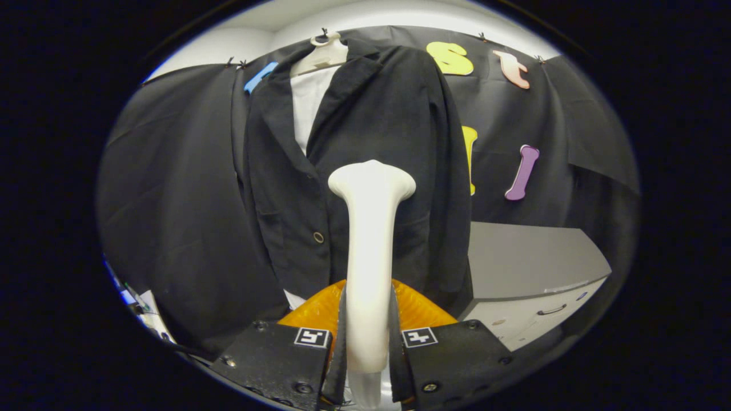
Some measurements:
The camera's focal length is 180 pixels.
Query: Depth ordering question: the steamer at column 370, row 240 in front of the jacket at column 373, row 114 relative to the camera?
Result: Yep
Query: Say whether pixel column 237, row 158 is located less than 1.7 m from the camera that shot this.
Result: Yep
Query: Looking at this photo, what's the depth of pixel column 447, row 172, in m? Just the number.
Result: 0.244
Query: Estimate depth: pixel column 332, row 222. Answer in m. Just the number.
Result: 0.274
Query: Not the pixel distance, the real one: how far is the jacket at column 373, row 114 from the steamer at column 370, row 240, in m? Just the number.
Result: 0.205
Query: how far away is pixel column 465, row 165 from the camera in this shot
Answer in m. Just the number.
Result: 0.226
